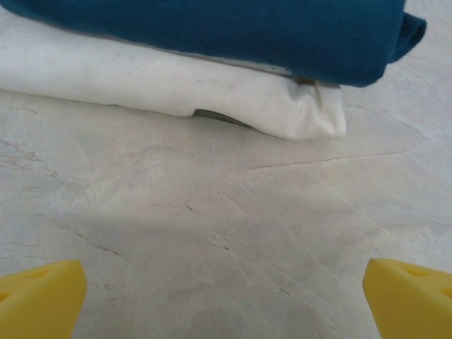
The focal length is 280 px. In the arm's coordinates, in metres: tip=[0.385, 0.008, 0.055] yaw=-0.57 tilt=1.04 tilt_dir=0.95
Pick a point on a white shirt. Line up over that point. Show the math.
White shirt: pixel (176, 92)
Going straight down, the gripper lands at: (218, 294)
Offset right in the image: about -0.024 m
Offset up in the image: about 0.096 m
Image right, in the arm's axes = (cos(yaw), sin(yaw)) = (cos(-0.57), sin(-0.57)) = (0.842, -0.540)
Image up, in the arm's axes = (-sin(yaw), cos(yaw)) = (0.540, 0.842)
Move = offset right * image right + offset up * image up = -0.024 * (0.842, -0.540) + 0.096 * (0.540, 0.842) = (0.032, 0.094) m
Goal = tip + move = (0.385, 0.008) + (0.032, 0.094) = (0.417, 0.102) m
Distance to move = sqrt(0.032^2 + 0.094^2) = 0.099 m
Lined up before moving (within 0.02 m)? 0.099 >= 0.02, so no
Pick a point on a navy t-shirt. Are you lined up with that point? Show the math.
Navy t-shirt: pixel (233, 32)
Going straight down, the gripper lands at: (218, 294)
Offset right in the image: about 0.003 m
Offset up in the image: about 0.104 m
Image right, in the arm's axes = (cos(yaw), sin(yaw)) = (cos(-0.57), sin(-0.57)) = (0.842, -0.540)
Image up, in the arm's axes = (-sin(yaw), cos(yaw)) = (0.540, 0.842)
Move = offset right * image right + offset up * image up = 0.003 * (0.842, -0.540) + 0.104 * (0.540, 0.842) = (0.059, 0.086) m
Goal = tip + move = (0.385, 0.008) + (0.059, 0.086) = (0.444, 0.094) m
Distance to move = sqrt(0.059^2 + 0.086^2) = 0.104 m
Lined up (within 0.02 m)? 0.104 >= 0.02, so no
